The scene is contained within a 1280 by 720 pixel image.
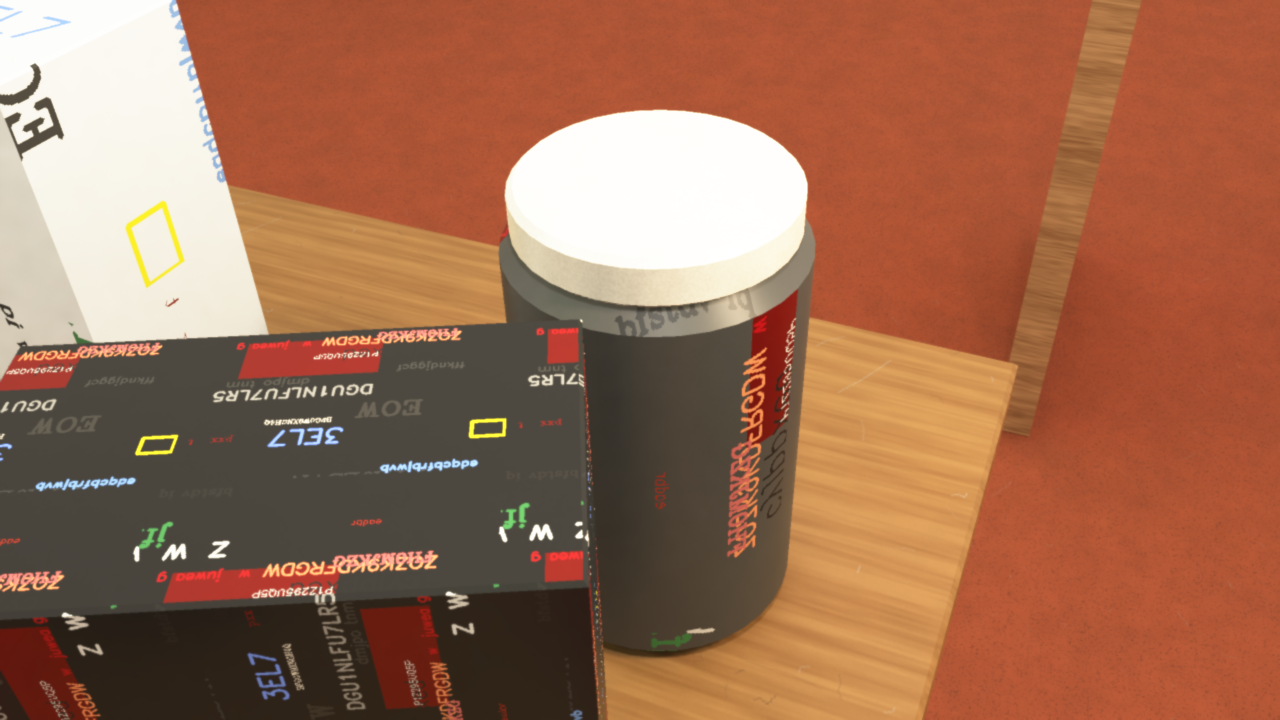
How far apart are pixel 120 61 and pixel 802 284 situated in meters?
0.186

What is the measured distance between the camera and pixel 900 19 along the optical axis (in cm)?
229.8

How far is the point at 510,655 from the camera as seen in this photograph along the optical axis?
0.587 ft

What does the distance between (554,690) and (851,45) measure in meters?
2.164

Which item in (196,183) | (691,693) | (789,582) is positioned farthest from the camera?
(789,582)

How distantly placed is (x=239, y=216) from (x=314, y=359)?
40.7cm

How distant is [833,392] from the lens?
47.2 centimetres

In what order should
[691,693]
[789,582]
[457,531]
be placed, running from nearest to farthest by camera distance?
1. [457,531]
2. [691,693]
3. [789,582]

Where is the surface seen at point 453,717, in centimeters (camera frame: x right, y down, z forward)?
(-3.0, 5.8, 18.8)

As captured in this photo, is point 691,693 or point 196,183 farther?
point 691,693

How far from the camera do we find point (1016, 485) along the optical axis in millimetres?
1299

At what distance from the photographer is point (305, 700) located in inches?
7.21

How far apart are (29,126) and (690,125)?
170mm

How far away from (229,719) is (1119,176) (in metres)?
1.852

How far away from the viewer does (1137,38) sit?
220.7 cm

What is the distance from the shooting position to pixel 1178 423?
1373mm

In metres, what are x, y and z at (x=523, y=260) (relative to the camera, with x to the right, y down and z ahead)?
(-0.030, -0.026, 0.303)

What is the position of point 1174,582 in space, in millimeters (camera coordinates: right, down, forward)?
(544, 227, 1188)

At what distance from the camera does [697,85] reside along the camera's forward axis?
6.855ft

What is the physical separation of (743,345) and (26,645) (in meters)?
0.178

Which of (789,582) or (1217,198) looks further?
(1217,198)

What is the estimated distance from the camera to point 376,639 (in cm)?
17.5

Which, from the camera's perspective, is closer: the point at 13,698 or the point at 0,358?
the point at 13,698
